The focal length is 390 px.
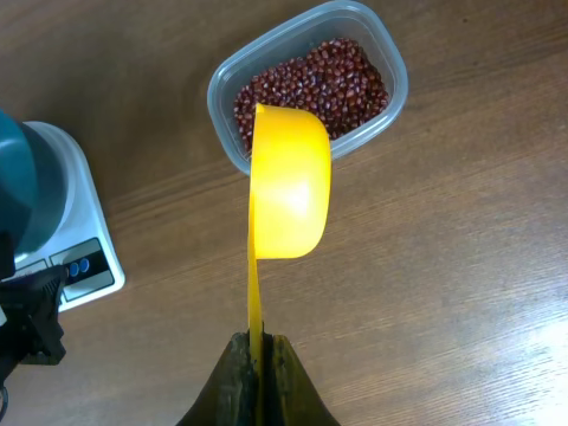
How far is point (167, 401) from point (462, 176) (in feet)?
1.237

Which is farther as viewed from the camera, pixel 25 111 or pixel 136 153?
pixel 25 111

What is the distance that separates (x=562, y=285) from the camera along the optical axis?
0.342 m

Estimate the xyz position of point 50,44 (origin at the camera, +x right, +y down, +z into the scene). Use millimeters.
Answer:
(-292, -211, 462)

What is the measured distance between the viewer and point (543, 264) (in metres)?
0.346

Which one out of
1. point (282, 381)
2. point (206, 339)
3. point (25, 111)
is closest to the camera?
point (282, 381)

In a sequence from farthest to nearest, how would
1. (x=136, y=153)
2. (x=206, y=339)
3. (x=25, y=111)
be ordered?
(x=25, y=111), (x=136, y=153), (x=206, y=339)

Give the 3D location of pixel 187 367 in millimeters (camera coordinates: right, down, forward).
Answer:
(-103, 165, 404)

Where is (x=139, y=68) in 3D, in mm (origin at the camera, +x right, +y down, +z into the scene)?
(-168, -168, 435)

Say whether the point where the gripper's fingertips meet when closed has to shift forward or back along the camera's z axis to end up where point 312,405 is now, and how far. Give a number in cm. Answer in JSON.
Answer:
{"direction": "back", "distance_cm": 3.4}

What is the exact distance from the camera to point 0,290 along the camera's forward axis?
0.327 metres

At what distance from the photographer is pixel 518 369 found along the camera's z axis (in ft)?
1.133

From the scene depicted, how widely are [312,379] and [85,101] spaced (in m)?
0.405

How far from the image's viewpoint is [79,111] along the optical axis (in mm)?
447

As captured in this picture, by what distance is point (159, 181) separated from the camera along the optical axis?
1.383ft

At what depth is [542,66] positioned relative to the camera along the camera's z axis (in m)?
0.354

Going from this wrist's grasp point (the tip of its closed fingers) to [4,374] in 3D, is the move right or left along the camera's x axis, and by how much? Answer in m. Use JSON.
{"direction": "left", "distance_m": 0.226}

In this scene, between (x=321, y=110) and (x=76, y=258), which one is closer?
(x=321, y=110)

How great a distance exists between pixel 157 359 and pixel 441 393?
287 millimetres

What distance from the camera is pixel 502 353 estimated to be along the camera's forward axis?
348 millimetres

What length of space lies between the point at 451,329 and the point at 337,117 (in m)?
0.219

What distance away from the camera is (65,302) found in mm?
421

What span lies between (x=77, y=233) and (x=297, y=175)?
1.213 feet

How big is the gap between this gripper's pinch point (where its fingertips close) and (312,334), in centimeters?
30.0

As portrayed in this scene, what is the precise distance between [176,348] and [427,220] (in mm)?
288

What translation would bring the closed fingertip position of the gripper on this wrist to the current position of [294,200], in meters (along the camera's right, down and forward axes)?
(0.008, -0.039, 0.032)
